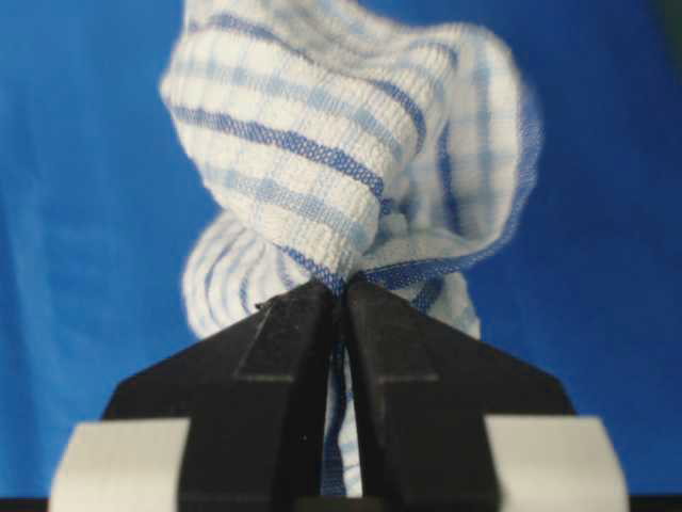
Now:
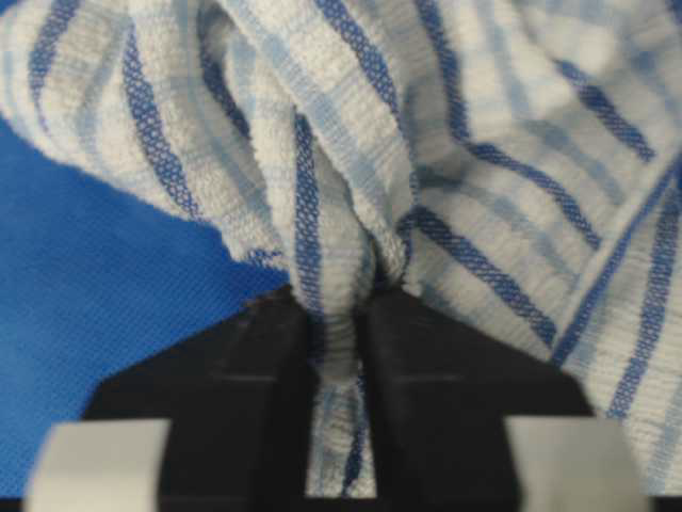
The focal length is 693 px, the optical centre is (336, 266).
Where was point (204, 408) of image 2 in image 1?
on the gripper
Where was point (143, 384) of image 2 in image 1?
on the gripper
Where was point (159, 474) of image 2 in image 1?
on the gripper
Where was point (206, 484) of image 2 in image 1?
on the gripper
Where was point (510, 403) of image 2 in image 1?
on the gripper
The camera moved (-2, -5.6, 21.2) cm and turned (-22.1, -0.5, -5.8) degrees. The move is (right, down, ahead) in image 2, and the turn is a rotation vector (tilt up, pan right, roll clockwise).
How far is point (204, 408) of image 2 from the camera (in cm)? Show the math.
Same point in image 1: it moves with the camera, so can't triangulate
Depth ≈ 8.2 cm
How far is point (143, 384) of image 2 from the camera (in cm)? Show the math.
Same point in image 1: it moves with the camera, so can't triangulate
Depth ≈ 8.6 cm
